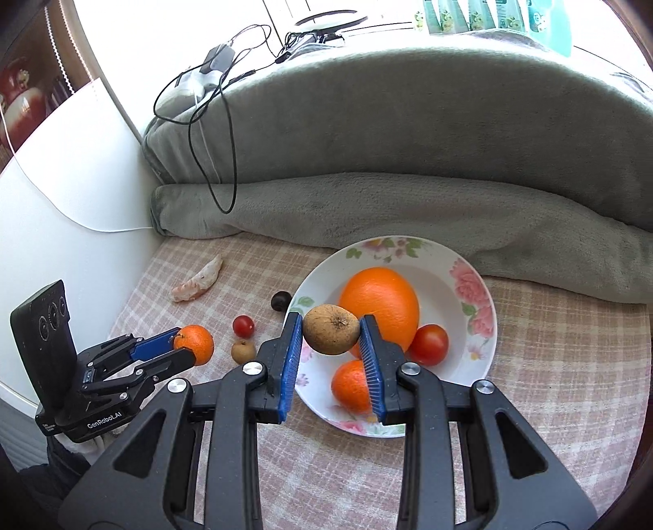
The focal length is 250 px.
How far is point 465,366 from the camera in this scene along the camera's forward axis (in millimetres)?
156

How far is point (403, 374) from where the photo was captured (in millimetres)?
75

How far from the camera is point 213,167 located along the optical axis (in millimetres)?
350

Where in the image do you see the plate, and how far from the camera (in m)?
[477, 350], 0.157 m

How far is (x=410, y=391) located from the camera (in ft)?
0.227

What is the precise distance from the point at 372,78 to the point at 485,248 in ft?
0.591

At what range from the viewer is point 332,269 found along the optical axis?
0.809ft

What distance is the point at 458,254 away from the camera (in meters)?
0.215

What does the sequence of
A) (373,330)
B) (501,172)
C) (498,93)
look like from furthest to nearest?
(501,172) → (498,93) → (373,330)

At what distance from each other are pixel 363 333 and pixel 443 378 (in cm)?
10.7

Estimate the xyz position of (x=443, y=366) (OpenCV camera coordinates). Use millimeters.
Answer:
(91, 86, 170)

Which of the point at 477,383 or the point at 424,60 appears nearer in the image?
the point at 477,383

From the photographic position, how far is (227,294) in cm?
30.9

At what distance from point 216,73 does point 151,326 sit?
427 mm

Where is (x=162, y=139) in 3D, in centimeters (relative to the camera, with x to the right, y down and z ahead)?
(-29.4, -20.9, 34.0)

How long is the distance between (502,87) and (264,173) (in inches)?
11.61

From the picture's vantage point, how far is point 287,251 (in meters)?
0.323

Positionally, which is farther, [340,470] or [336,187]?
[336,187]

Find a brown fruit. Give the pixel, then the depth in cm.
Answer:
(332, 329), 11.1 cm
